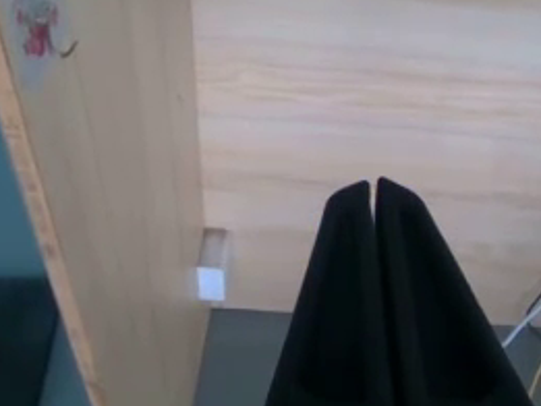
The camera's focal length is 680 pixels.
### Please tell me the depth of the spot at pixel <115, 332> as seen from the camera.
59.8 centimetres.

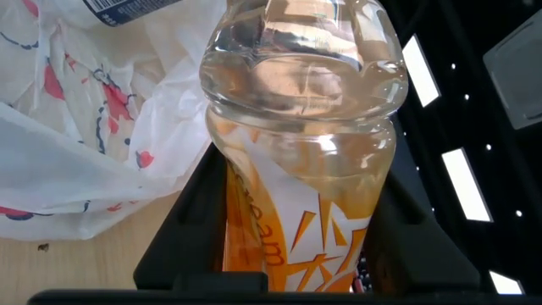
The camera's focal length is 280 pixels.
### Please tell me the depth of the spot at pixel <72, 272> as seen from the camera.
17.2 centimetres.

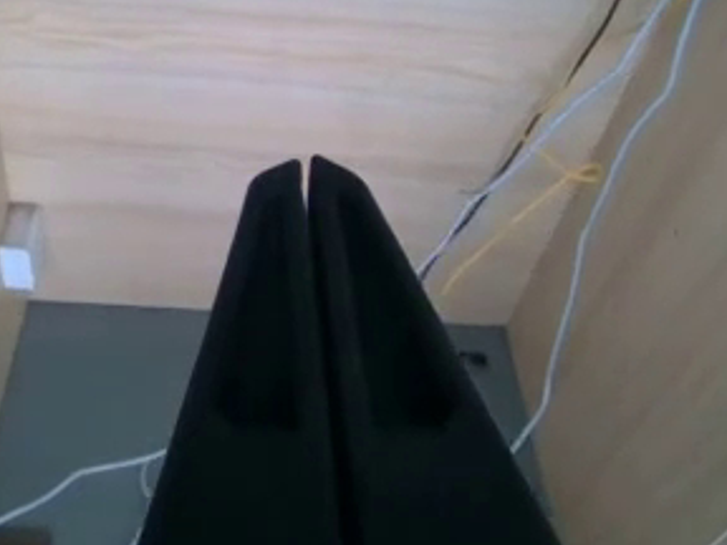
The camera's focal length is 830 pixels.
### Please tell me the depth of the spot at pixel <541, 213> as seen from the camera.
115.9 centimetres.

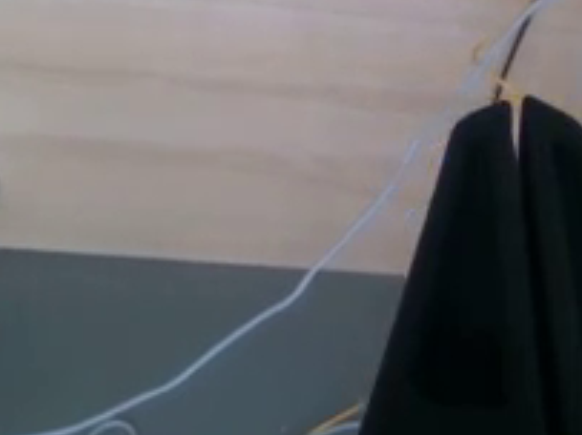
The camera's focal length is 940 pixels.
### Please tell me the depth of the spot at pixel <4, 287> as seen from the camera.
130.1 centimetres.

